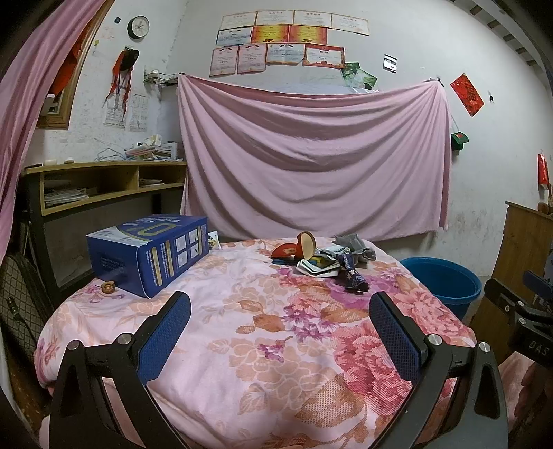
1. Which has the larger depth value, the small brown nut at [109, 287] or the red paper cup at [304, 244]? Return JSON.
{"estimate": "red paper cup"}
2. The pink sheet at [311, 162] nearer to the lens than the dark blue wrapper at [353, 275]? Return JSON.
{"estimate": false}
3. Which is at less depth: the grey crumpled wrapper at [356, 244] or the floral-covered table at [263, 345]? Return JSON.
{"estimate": "floral-covered table"}
